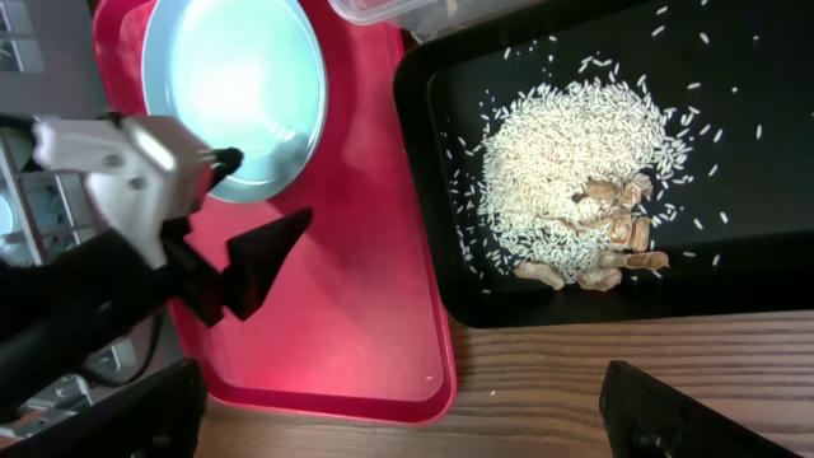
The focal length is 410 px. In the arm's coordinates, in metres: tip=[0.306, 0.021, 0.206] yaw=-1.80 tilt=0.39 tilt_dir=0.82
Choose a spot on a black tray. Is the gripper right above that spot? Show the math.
Black tray: pixel (758, 188)
Where the gripper would land: (506, 210)
Error right in the image ≈ 0.140 m
Error up in the image ≈ 0.023 m
Image right, in the arm's axes = (cos(yaw), sin(yaw)) = (cos(-1.80), sin(-1.80)) = (-0.227, -0.974)
Image up, in the arm's axes = (-sin(yaw), cos(yaw)) = (0.974, -0.227)
Move = error right × image right + error up × image up = 0.140 × (-0.227, -0.974) + 0.023 × (0.974, -0.227) = (-0.009, -0.142) m
Target = tip + move = (0.306, 0.021) + (-0.009, -0.142) = (0.297, -0.121) m
Length of the move = √((-0.009)² + (-0.142)²) = 0.142 m
Lined up (within 0.02 m)? 0.142 ≥ 0.02, so no
